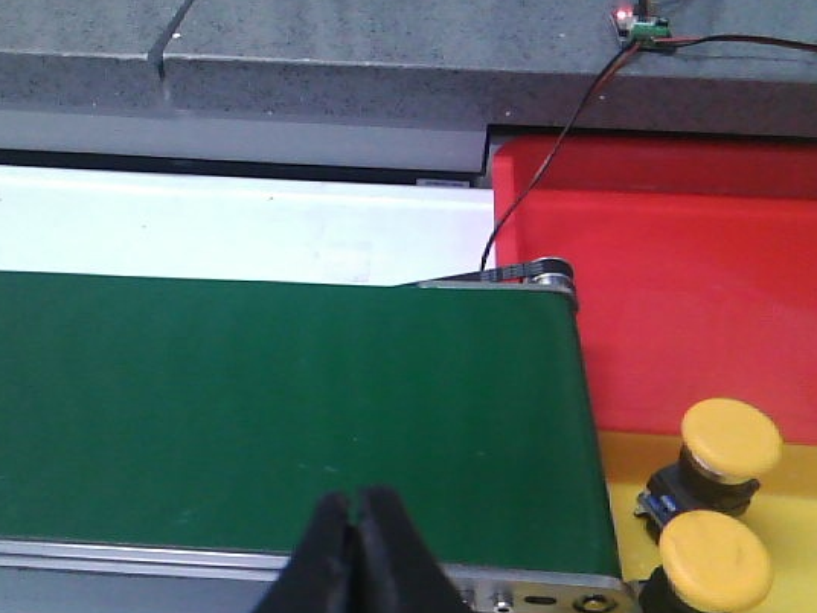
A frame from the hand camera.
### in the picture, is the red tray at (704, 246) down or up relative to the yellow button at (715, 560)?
up

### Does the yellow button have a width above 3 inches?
no

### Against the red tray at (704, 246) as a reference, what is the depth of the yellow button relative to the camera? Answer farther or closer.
closer

